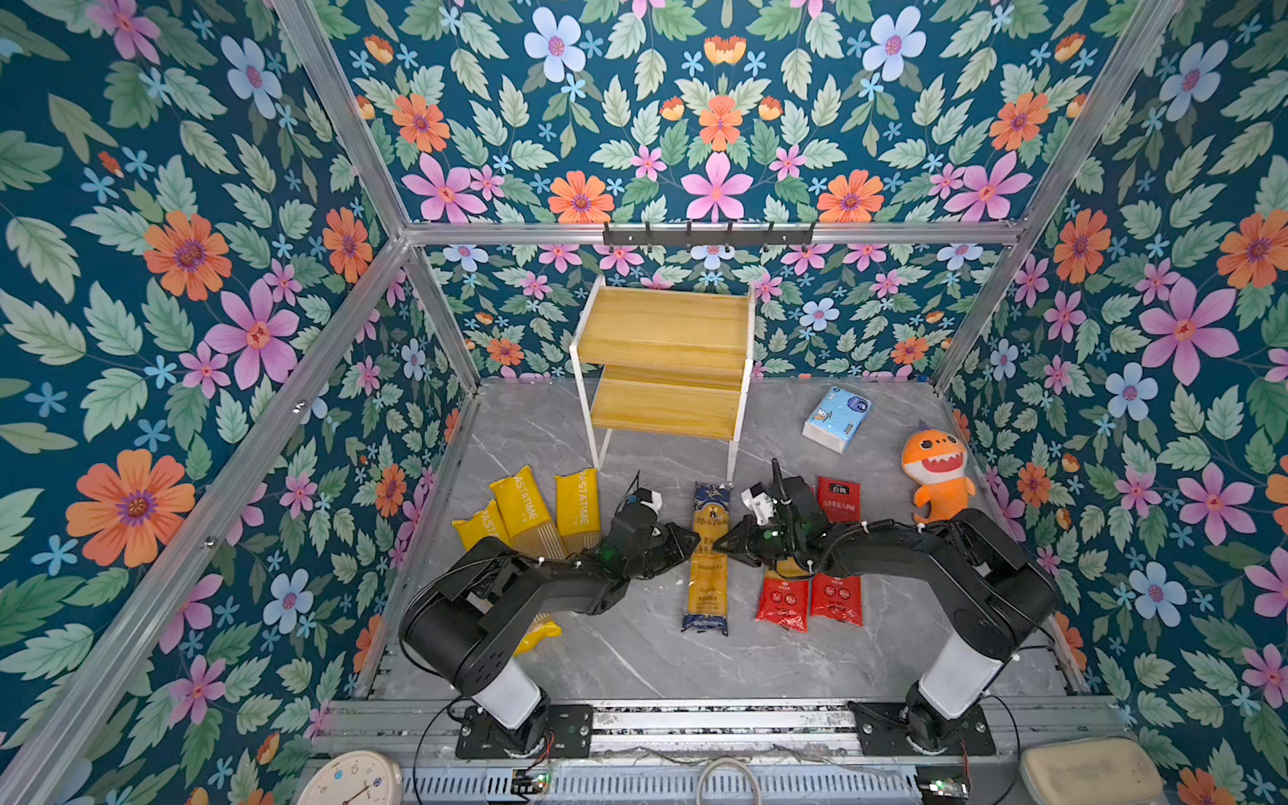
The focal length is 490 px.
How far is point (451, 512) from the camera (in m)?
1.02
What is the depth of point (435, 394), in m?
1.13
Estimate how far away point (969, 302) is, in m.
1.09
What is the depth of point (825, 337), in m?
1.17
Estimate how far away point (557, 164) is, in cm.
85.8
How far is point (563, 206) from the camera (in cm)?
91.9
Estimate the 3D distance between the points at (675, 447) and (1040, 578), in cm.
72.3
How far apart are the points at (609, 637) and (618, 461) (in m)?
0.37
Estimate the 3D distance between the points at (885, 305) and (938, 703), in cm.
79.3
